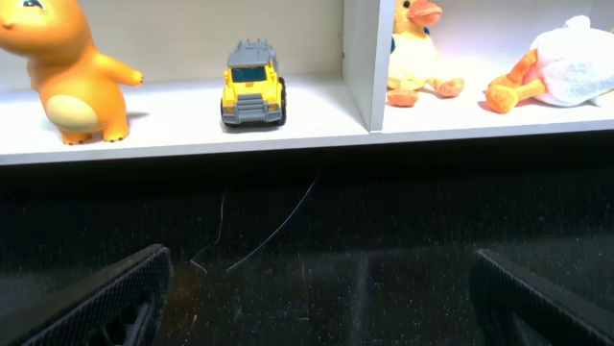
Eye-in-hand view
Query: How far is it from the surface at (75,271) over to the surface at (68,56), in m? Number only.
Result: 0.195
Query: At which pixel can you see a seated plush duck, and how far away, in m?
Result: (416,53), 0.354 m
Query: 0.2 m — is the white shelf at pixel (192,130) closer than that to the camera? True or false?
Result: false
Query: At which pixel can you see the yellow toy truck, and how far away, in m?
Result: (255,86), 0.287 m
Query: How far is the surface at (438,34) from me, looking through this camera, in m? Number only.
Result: 0.404
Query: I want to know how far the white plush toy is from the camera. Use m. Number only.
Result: 0.295
